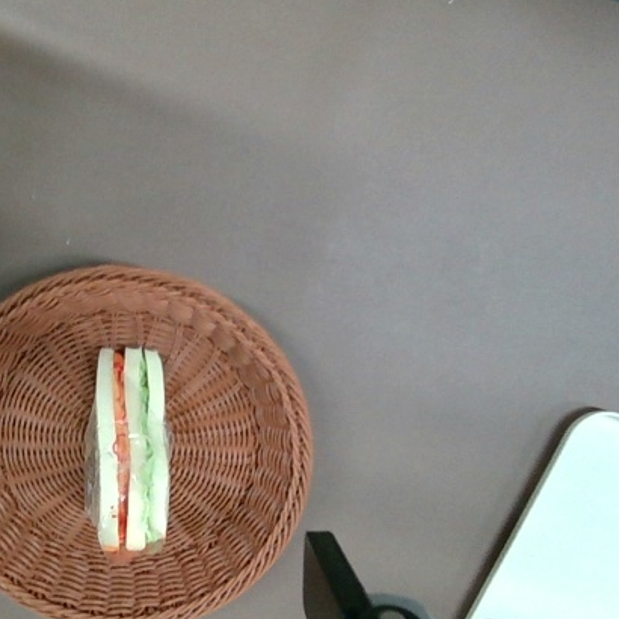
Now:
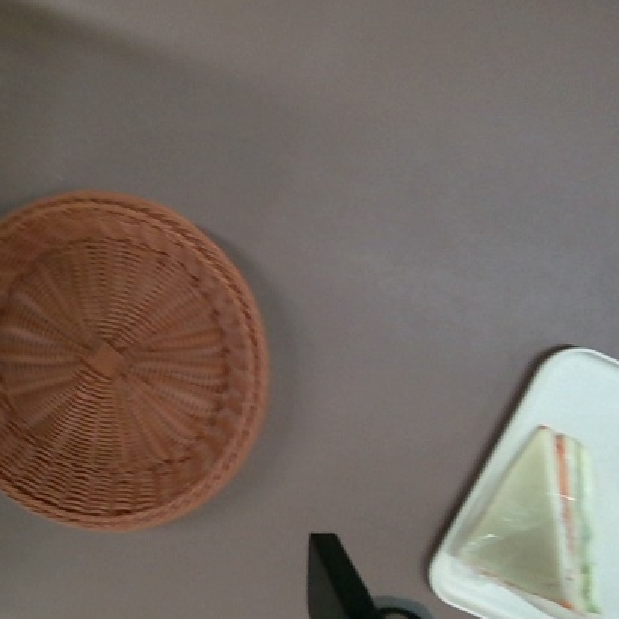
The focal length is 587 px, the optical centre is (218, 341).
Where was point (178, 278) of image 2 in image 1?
[206, 352]
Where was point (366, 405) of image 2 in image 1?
[398, 475]
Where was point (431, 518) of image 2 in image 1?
[461, 583]
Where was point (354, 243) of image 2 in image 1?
[387, 311]
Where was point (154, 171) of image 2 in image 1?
[175, 235]
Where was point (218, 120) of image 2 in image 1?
[245, 181]
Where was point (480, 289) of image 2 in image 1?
[511, 354]
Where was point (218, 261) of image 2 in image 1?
[259, 341]
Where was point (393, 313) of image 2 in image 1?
[426, 381]
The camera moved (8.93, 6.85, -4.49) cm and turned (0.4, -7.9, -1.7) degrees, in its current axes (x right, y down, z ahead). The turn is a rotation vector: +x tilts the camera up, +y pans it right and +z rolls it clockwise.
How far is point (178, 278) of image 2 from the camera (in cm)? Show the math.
In image 1: (206, 352)
Lens distortion: small
With the camera's turn undone = (206, 352) rotated by (-0.4, 7.9, 1.7) degrees = (287, 357)
Disparity in x = 287 - 178 = 109 px
Pixels from centre = 287 - 218 = 69 px
Depth = (focal length * move right - pixels from centre * move ahead) / disparity = (587 * 8.93 - 69 * (-4.49)) / 109 = (5241.91 - (-309.81)) / 109 = 5551.72 / 109 = 50.9 cm
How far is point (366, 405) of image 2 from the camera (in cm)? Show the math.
In image 1: (398, 475)
Lens distortion: small
With the camera's turn undone = (398, 475) rotated by (-0.4, 7.9, 1.7) degrees = (487, 494)
Disparity in x = 487 - 366 = 121 px
Pixels from centre = 487 - 218 = 269 px
Depth = (focal length * move right - pixels from centre * move ahead) / disparity = (587 * 8.93 - 269 * (-4.49)) / 121 = (5241.91 - (-1207.81)) / 121 = 6449.72 / 121 = 53.3 cm
